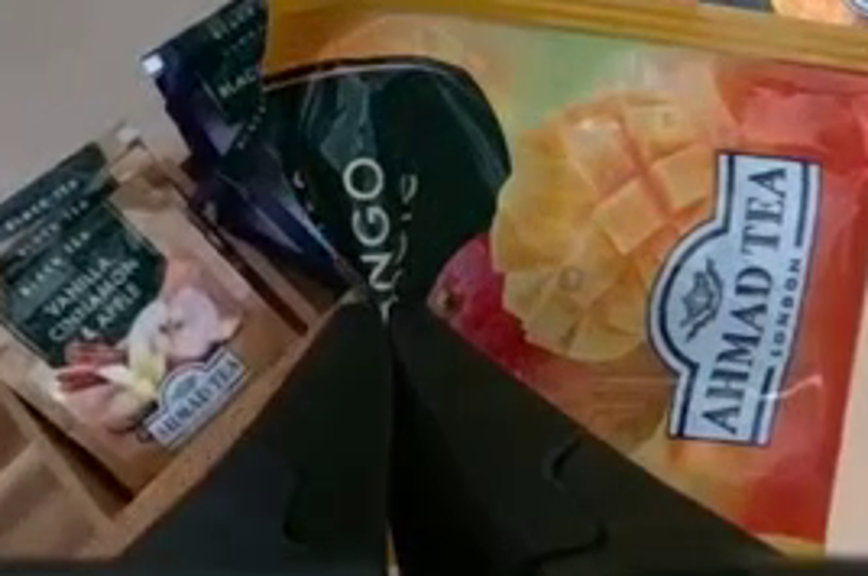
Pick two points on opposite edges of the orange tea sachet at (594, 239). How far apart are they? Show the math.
Physical size ~ 6.4 cm
Endpoints: (294, 176), (861, 295)
Size in pixels = sqrt((861 - 294)**2 + (295 - 176)**2) = 579 px
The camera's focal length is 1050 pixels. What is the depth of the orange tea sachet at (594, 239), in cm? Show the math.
Distance = focal length * physical size / size in pixels = 1050 * 6.4 / 579 = 11.6 cm
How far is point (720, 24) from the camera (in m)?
0.11
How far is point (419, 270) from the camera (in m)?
0.11
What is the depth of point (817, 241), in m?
0.11
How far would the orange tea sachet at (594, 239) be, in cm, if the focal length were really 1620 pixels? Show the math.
Distance = focal length * physical size / size in pixels = 1620 * 6.4 / 579 = 17.9 cm
